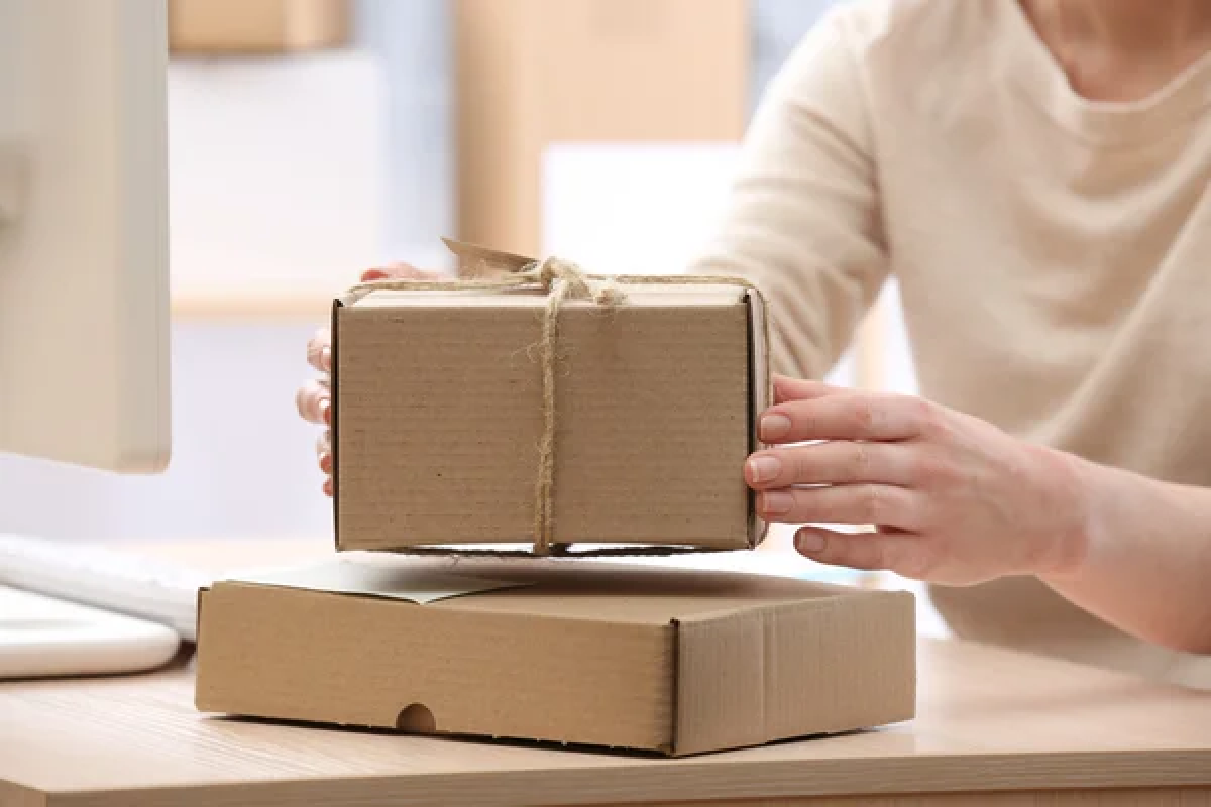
How far is the twine knot @ [574, 283] located from the brown cardboard box @ [560, 650]?

0.17 meters

Where along the depth axis is the twine knot @ [574, 283], counting from the camera?

1.30 meters

